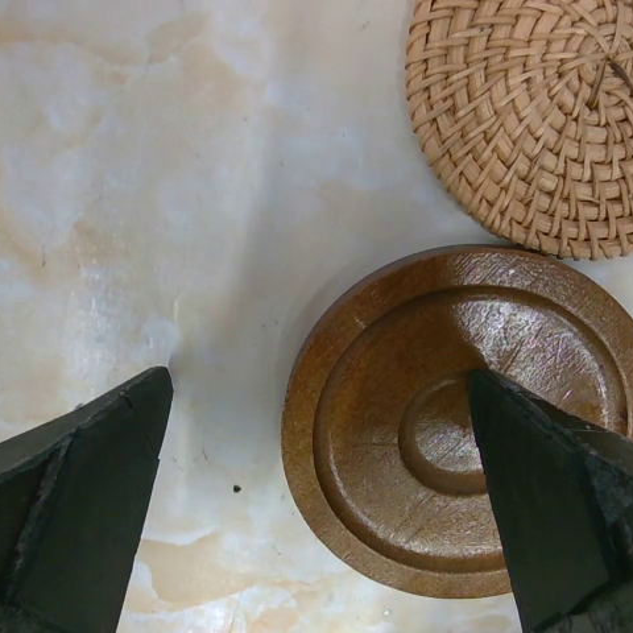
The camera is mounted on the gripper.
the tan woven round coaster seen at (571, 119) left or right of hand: right
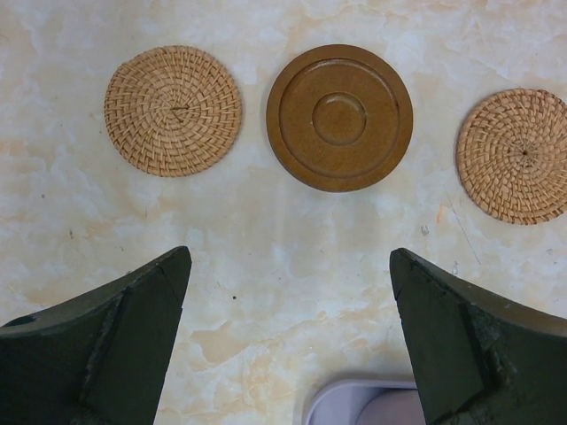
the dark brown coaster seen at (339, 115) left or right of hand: right
